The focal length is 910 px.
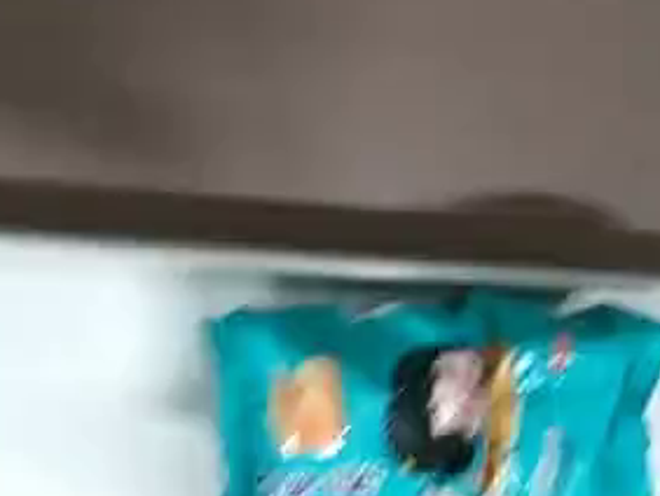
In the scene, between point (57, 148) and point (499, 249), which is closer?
point (57, 148)

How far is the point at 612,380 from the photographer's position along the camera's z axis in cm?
21.2

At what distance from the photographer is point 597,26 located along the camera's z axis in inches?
8.59

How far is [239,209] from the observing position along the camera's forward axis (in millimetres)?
219

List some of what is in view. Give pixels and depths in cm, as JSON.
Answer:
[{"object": "chips", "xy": [431, 419], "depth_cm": 20.6}]

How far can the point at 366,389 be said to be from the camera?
20.1cm

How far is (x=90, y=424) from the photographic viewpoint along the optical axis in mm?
229

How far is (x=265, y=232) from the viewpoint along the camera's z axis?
22.2cm

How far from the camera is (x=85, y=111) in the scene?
0.20 m

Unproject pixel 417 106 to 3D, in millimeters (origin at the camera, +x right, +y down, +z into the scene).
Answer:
(21, -34, 218)

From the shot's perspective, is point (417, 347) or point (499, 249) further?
point (499, 249)

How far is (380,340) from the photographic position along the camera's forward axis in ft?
0.68

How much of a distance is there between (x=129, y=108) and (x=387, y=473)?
10.1cm

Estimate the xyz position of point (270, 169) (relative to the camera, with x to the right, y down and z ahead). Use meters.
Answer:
(-0.014, -0.018, 0.217)

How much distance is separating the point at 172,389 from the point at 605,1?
143mm

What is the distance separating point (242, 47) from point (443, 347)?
0.267 feet

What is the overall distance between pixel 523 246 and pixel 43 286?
119 mm
